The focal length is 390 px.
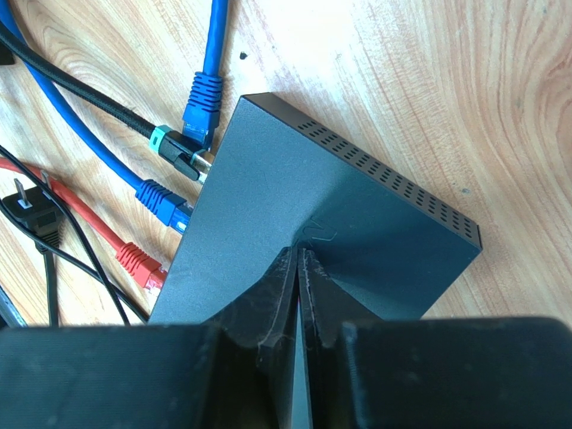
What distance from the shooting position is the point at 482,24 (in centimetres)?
12.4

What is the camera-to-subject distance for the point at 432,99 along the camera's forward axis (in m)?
0.14

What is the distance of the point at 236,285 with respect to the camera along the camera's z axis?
0.543ft

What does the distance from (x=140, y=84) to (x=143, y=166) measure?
0.132 feet

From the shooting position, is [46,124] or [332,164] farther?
[46,124]

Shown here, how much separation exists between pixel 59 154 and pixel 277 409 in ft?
0.67

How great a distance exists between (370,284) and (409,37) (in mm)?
90

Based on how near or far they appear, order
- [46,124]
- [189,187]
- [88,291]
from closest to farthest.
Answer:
[189,187] → [46,124] → [88,291]

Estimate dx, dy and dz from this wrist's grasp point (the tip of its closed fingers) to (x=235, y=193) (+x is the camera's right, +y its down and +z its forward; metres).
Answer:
(-0.026, -0.025, 0.000)

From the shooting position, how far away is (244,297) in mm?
96

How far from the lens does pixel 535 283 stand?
14.4cm

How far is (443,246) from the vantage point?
0.13m

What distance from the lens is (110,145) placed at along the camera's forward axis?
20.3cm

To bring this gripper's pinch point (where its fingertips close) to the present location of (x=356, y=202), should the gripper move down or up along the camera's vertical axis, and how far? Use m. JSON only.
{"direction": "up", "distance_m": 0.021}

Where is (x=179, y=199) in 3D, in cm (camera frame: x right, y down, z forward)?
(-5.1, -0.7, 18.6)

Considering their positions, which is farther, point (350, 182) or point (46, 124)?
point (46, 124)

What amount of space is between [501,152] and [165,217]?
14.4 centimetres

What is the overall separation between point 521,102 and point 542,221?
4.4 centimetres

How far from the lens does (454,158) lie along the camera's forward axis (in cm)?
14.1

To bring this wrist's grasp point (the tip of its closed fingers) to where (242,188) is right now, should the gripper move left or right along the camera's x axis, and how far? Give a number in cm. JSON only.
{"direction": "left", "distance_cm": 2.3}

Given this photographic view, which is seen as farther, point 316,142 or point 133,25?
point 133,25

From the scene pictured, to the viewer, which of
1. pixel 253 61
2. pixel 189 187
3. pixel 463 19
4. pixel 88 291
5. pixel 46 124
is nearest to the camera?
pixel 463 19

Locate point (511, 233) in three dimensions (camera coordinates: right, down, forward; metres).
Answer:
(0.086, 0.007, 0.142)

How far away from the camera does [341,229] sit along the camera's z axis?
0.14m

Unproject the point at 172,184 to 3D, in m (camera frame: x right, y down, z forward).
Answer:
(-0.057, -0.015, 0.195)

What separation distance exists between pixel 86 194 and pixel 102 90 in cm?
6.2

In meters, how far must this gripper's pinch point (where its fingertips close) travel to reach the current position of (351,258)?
0.02
